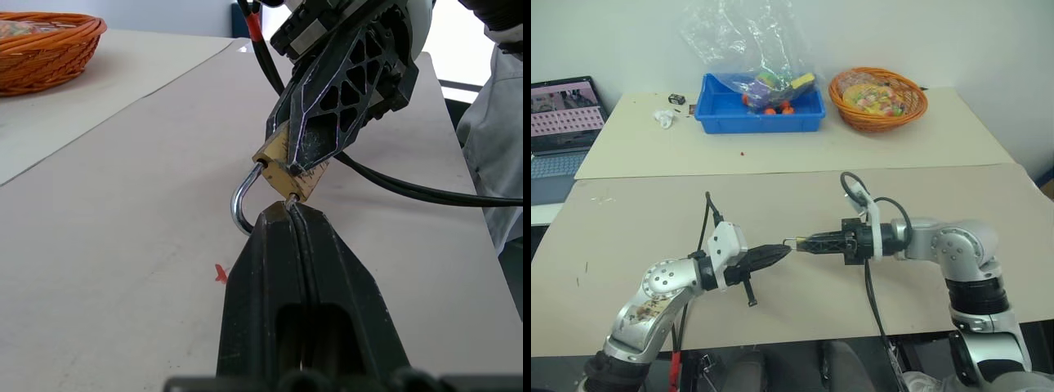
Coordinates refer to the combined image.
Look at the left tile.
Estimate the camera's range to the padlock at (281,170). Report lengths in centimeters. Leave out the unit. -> 10.9
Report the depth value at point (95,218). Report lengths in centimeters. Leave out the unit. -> 22.1
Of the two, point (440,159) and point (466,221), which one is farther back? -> point (440,159)
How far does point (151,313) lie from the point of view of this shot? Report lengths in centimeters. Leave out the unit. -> 16.4
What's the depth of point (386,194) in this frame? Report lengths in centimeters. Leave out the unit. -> 23.5
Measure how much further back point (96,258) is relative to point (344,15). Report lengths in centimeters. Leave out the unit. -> 6.9
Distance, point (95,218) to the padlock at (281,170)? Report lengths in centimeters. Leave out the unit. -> 16.8
